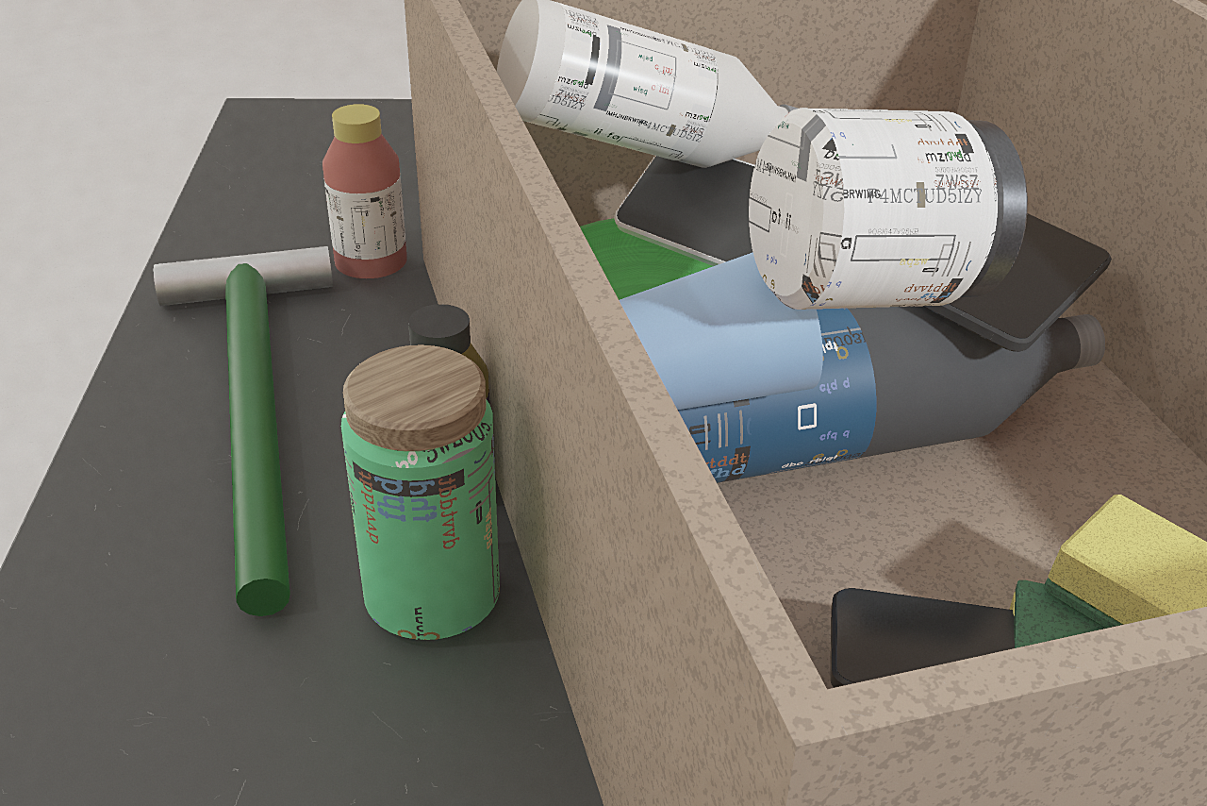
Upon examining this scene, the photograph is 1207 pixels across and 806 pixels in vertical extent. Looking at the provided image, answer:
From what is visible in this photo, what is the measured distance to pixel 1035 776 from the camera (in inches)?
13.03

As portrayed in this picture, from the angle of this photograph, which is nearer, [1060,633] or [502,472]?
[1060,633]

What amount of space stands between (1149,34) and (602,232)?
34.3 centimetres

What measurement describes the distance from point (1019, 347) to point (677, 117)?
22.1 centimetres

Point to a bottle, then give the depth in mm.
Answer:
(632,86), 690 mm

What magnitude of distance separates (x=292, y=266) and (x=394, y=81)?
2.352 metres

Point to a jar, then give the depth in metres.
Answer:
(422, 490), 0.544 metres

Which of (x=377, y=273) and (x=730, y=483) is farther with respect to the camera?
(x=377, y=273)

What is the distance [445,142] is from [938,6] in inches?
14.74

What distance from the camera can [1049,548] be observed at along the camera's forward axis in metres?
0.662

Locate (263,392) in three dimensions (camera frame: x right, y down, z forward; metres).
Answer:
(-0.191, -0.006, 0.722)

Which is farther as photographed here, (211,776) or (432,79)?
(432,79)

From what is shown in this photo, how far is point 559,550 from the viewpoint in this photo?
0.547 meters

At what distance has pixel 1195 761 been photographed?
350 mm

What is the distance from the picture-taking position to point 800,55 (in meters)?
0.855

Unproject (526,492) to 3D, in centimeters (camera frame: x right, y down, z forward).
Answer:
(-3.6, 4.2, 60.8)

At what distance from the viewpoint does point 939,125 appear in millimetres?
537

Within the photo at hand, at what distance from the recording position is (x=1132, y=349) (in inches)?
30.19

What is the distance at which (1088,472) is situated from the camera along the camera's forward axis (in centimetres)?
71.2
